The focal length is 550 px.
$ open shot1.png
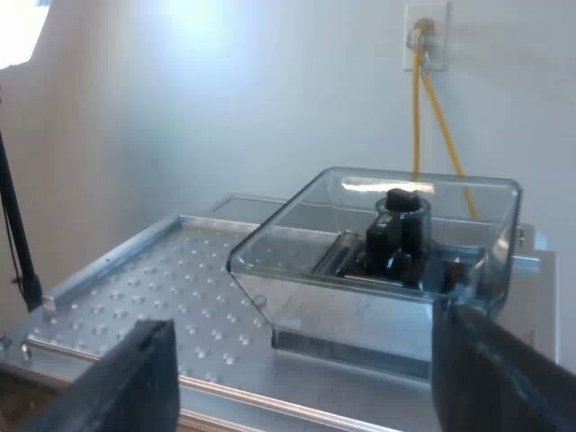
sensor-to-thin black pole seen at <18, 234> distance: 114.5 centimetres
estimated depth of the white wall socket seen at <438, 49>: 101.9 centimetres
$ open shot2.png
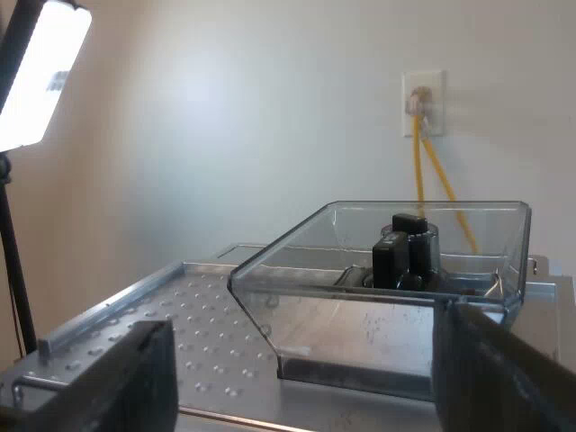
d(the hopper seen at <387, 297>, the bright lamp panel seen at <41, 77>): 101.5 centimetres
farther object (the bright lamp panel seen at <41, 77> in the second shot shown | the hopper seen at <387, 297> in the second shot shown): The bright lamp panel
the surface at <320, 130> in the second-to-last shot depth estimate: 115.1 centimetres
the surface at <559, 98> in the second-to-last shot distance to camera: 98.3 centimetres
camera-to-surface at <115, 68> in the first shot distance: 127.8 centimetres
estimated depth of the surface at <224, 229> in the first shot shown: 47.0 centimetres
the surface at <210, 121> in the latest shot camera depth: 122.0 centimetres
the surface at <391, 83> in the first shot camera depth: 106.8 centimetres
